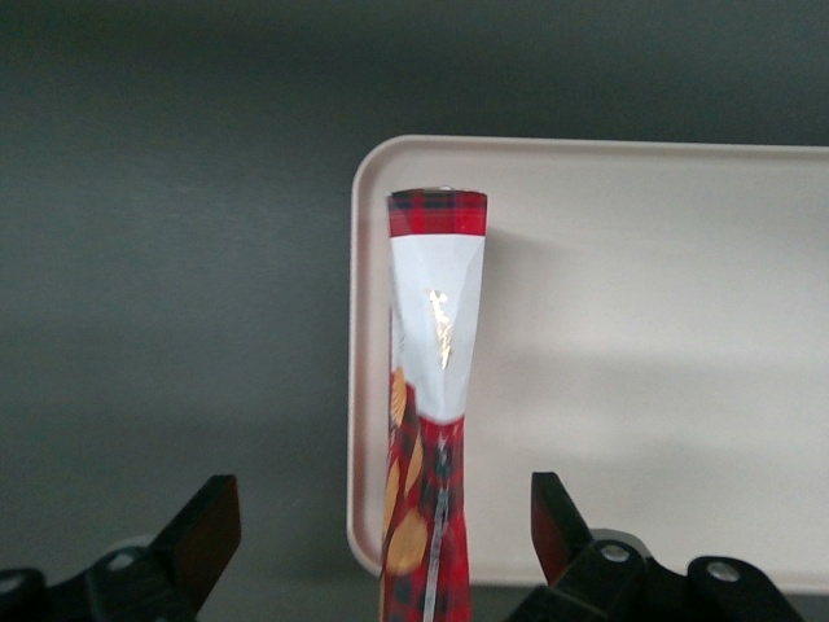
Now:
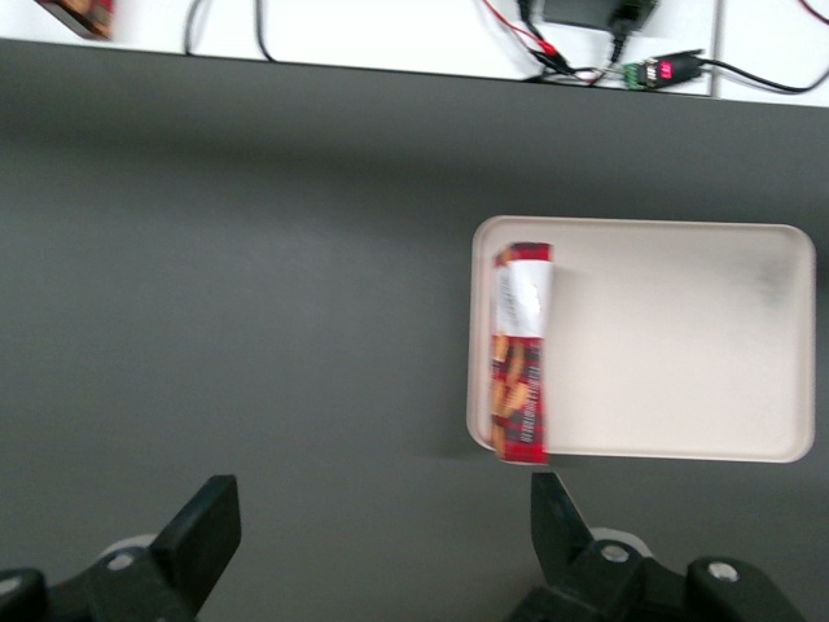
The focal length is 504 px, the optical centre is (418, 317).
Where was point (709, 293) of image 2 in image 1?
[793, 285]
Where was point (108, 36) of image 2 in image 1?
out of view
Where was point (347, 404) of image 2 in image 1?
[132, 490]
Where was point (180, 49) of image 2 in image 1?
out of view
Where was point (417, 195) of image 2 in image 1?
[244, 96]
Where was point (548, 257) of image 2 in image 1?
[474, 224]
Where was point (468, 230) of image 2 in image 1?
[342, 165]
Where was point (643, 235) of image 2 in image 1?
[675, 174]
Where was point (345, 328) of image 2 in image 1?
[119, 353]
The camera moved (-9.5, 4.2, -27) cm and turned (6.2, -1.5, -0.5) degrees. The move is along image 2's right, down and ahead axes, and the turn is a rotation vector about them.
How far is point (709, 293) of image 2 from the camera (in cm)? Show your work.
In image 1: (793, 285)
Lens distortion: small
Without the rotation = (793, 285) rotated by (-6.2, 1.5, 0.5) degrees = (814, 343)
Parallax in x = 814 - 709 = 105 px
Pixels from centre = 814 - 418 = 396 px
Depth = (focal length * move right - pixels from centre * move ahead) / parallax = (504 * (-9.5) - 396 * (-27)) / 105 = (-4788 - (-10692)) / 105 = 5904 / 105 = 56.2 cm
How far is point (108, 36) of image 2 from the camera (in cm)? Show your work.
In image 1: out of view, so can't triangulate
Depth ~ 61.4 cm
